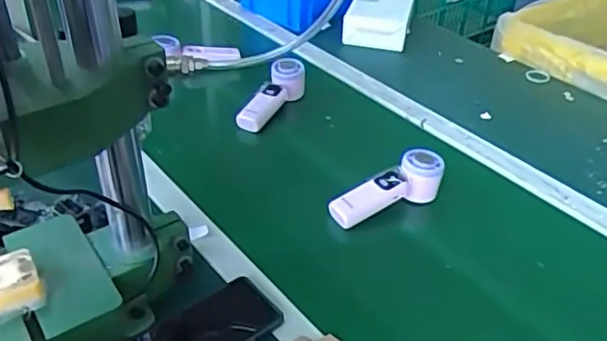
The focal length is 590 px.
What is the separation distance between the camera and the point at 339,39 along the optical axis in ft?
3.99

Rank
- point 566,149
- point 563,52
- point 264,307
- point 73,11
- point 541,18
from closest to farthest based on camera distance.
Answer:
point 73,11
point 264,307
point 566,149
point 563,52
point 541,18

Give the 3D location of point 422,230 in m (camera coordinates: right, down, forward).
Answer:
(0.156, 0.079, 0.766)

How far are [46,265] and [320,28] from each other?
786mm

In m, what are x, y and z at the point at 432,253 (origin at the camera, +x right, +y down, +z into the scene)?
(0.155, 0.101, 0.708)

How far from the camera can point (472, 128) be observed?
37.94 inches

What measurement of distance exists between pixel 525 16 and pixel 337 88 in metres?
0.42

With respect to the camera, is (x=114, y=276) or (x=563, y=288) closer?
(x=114, y=276)

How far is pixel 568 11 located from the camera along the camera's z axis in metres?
1.18

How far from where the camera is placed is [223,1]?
1.42m

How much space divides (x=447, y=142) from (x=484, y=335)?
317 millimetres

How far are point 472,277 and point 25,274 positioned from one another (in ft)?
1.63

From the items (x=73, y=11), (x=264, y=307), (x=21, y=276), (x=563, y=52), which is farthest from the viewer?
(x=563, y=52)

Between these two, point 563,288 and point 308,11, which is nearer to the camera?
point 563,288

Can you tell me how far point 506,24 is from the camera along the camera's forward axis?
115.8 centimetres

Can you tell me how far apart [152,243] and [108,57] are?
0.20m

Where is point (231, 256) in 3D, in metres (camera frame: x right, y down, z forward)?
(-0.088, 0.105, 0.712)

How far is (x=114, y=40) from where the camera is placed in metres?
0.52

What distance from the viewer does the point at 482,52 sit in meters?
1.14

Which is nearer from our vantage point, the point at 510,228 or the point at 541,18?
the point at 510,228

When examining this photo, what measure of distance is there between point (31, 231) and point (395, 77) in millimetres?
801

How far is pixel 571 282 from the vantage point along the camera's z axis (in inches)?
26.74

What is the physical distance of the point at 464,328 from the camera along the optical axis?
73.5cm
